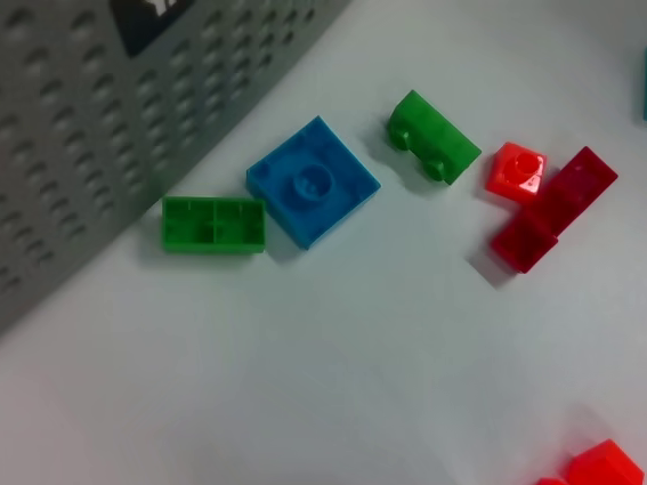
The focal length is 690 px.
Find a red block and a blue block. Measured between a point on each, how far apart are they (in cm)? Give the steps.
Red block: at (601, 473), depth ≈ 21.6 cm
Blue block: at (313, 182), depth ≈ 23.0 cm
Offset across the image ≈ 12.8 cm
Depth offset = 23.0 − 21.6 = 1.4 cm
Distance = √(offset across the image² + depth offset²) = √(12.8² + 1.4²) = 12.9 cm
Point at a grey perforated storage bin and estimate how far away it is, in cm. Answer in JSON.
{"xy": [95, 108], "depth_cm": 14.4}
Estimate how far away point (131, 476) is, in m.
0.208
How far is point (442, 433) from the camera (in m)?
0.226
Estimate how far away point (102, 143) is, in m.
0.157
